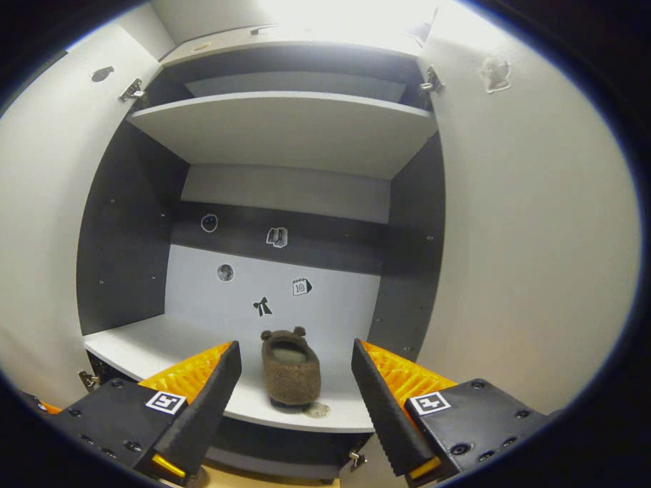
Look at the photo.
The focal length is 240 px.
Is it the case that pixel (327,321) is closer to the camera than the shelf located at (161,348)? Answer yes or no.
no

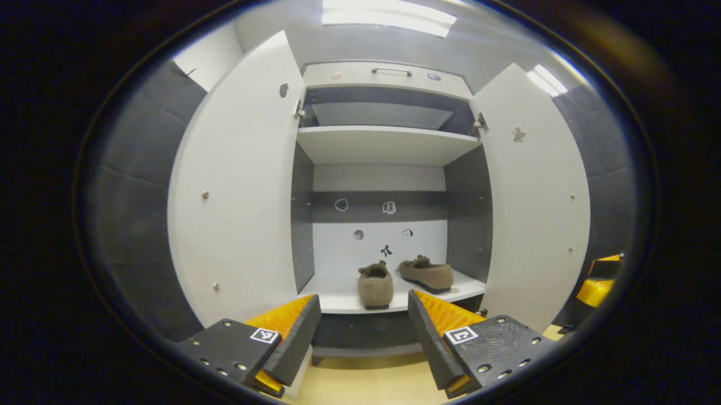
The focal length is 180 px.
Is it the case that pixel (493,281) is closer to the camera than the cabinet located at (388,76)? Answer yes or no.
yes

